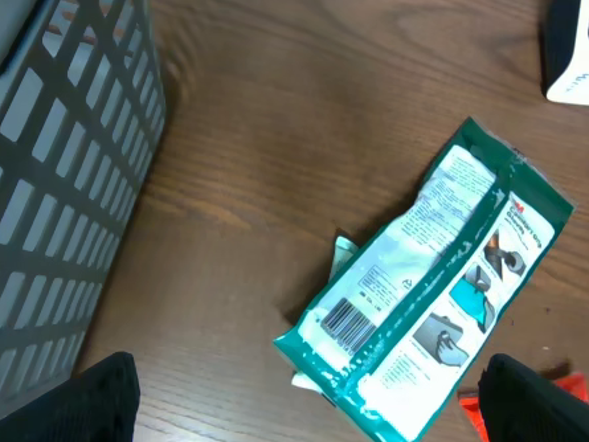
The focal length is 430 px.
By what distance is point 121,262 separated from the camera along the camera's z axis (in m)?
0.380

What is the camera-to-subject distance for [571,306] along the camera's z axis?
1.318ft

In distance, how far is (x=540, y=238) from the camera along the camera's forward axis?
0.392 m

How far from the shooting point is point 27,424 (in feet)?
0.215

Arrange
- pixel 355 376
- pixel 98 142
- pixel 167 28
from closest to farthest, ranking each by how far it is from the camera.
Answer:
pixel 98 142 → pixel 355 376 → pixel 167 28

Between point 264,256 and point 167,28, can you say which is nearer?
point 264,256

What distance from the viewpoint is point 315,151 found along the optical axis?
0.414 metres

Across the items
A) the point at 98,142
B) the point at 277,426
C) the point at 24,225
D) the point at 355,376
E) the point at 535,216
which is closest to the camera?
the point at 24,225

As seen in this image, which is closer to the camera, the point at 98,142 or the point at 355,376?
the point at 98,142

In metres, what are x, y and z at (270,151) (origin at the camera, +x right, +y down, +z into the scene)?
(-0.022, -0.066, 0.411)

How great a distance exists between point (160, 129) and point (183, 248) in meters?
0.105

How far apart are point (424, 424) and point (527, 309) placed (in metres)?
0.155

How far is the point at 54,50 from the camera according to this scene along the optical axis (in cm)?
17.1

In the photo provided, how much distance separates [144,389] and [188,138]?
0.740 ft

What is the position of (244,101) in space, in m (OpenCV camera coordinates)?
(-0.049, -0.116, 0.419)

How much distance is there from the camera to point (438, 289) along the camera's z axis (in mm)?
354

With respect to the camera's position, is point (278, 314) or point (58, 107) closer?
point (58, 107)

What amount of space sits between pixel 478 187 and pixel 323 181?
0.144 meters

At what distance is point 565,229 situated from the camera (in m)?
0.417

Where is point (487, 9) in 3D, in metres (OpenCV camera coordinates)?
(0.212, -0.231, 0.464)

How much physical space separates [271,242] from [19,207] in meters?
0.236

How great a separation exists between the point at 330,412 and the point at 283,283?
11.7 cm

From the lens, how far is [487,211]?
38.3 cm
